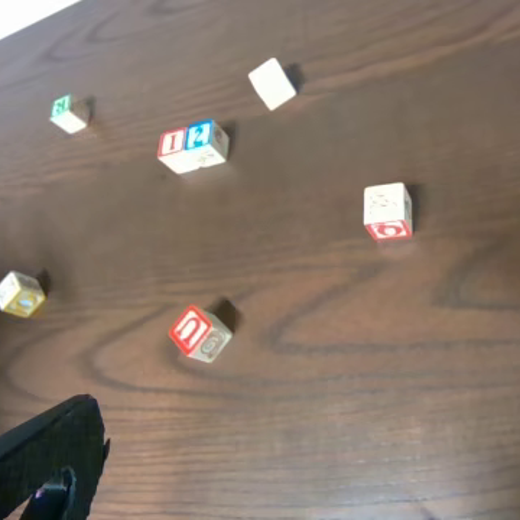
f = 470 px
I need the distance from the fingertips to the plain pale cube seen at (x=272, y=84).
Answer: The gap is 0.402 m.
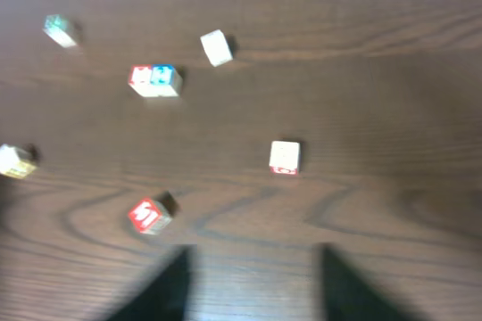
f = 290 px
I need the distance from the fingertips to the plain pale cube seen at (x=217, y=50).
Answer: The gap is 0.362 m.
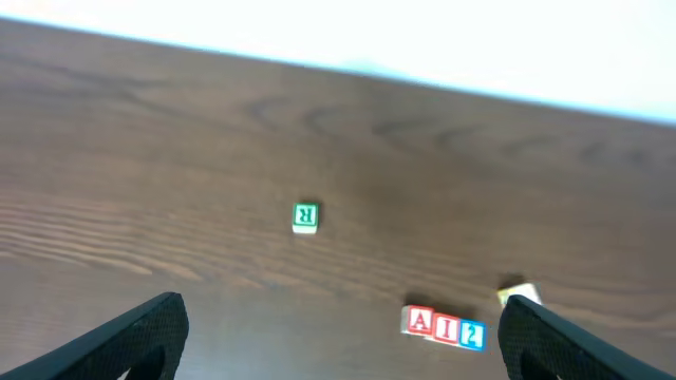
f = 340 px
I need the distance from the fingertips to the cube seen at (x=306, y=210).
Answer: The gap is 0.337 m.
